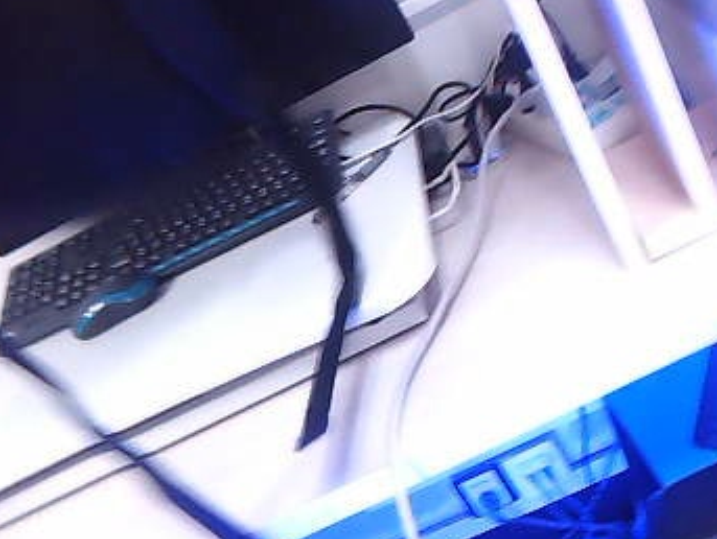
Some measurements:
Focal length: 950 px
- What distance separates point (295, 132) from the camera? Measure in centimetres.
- Point (295, 132) sits about 107.6 centimeters away.
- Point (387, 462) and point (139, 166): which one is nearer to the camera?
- I'd say point (387, 462).
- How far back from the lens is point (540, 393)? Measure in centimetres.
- Close to 64.7 centimeters.
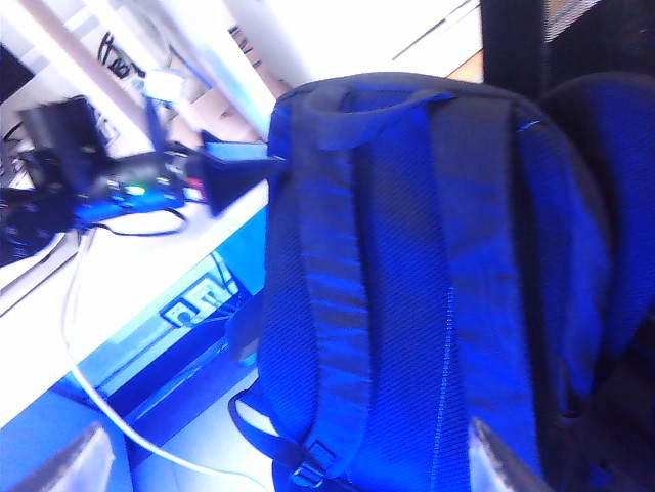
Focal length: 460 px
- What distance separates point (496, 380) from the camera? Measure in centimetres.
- Point (496, 380) sits about 36.0 centimeters away.
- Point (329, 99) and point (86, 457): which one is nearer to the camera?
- I'd say point (86, 457).
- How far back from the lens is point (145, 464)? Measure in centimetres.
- Close to 134.9 centimeters.
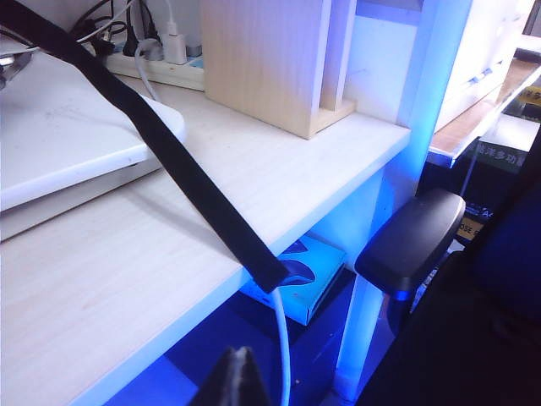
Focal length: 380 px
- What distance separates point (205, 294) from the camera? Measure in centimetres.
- Point (205, 294) sits about 28.9 centimeters away.
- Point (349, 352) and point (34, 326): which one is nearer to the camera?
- I'd say point (34, 326).
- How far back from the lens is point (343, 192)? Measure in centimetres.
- Close to 42.8 centimeters.
